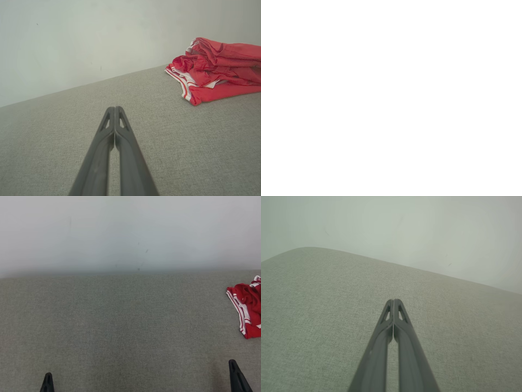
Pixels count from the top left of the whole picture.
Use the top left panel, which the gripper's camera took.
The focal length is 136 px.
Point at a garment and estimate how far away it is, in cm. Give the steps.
Location: (227, 70)
Opposite edges: (226, 43), (235, 95)
Size in pixels = sqrt((235 - 226)^2 + (95 - 43)^2) = 53 px
Physical size ≈ 9.3 cm
Depth = focal length * physical size / size in pixels = 136 * 9.3 / 53 = 23.9 cm
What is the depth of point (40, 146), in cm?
26.0
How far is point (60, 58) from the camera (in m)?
0.616
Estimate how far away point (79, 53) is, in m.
0.603
